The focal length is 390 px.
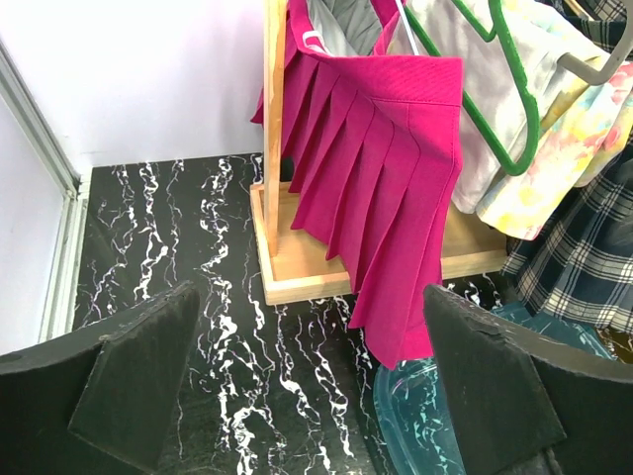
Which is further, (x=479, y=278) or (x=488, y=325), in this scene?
(x=479, y=278)

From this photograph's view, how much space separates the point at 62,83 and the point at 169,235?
0.311 metres

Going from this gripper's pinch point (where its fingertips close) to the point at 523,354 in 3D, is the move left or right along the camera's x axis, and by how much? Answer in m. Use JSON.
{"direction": "right", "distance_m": 0.045}

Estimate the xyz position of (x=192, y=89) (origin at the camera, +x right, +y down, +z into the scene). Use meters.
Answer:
(-0.237, -0.286, 0.722)

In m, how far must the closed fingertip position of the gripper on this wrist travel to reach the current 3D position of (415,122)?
0.249

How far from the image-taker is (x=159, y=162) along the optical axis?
2.730ft

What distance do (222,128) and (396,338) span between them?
57.2 centimetres

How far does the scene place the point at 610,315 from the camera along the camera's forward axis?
0.537 metres

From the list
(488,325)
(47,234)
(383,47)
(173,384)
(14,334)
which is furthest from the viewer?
(47,234)

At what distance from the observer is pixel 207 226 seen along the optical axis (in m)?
0.743

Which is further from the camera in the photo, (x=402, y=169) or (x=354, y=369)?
(x=354, y=369)

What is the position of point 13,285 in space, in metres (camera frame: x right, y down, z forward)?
(-0.450, 0.066, 0.564)

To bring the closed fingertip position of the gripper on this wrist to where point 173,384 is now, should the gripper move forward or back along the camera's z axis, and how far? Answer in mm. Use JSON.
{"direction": "back", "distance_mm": 29}

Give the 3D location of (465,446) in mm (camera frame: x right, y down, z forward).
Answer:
(42, 59, 110)

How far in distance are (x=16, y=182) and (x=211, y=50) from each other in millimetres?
386

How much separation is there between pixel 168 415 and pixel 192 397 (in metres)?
0.490

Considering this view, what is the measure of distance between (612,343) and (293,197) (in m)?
0.641

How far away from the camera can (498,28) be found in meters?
0.374

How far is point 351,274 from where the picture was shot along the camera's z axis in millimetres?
594

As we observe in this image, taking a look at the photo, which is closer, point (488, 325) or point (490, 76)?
point (488, 325)

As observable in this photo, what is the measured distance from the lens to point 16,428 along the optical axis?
0.191 ft

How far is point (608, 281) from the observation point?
0.511m

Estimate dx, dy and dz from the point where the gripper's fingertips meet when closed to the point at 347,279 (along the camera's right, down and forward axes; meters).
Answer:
(0.051, 0.044, 0.493)

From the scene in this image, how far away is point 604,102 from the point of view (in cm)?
34.8

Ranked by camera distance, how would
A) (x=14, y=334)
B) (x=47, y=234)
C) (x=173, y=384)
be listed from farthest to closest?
(x=47, y=234), (x=14, y=334), (x=173, y=384)

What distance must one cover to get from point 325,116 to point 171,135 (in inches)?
15.49

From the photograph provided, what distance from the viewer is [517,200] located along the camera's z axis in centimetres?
41.5
